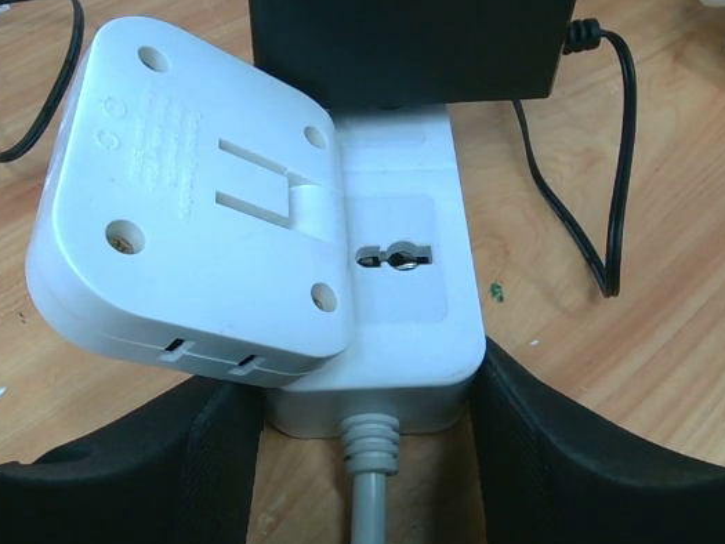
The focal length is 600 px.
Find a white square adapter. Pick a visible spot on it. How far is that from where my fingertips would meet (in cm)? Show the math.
Where the fingertips would meet: at (373, 345), depth ≈ 14.9 cm
White square adapter: at (250, 247), depth ≈ 10.3 cm
Forward = object depth − fingertip depth = 10.3 − 14.9 = -4.6 cm
Right of the fingertips ≈ -2.1 cm
Down from the fingertips ≈ -2.3 cm
Total distance = √(forward² + right² + down²) = √((-4.6)² + (-2.1)² + (-2.3)²) = 5.6 cm
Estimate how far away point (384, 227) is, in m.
0.14
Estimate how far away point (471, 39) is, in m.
0.13
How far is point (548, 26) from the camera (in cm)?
12.9
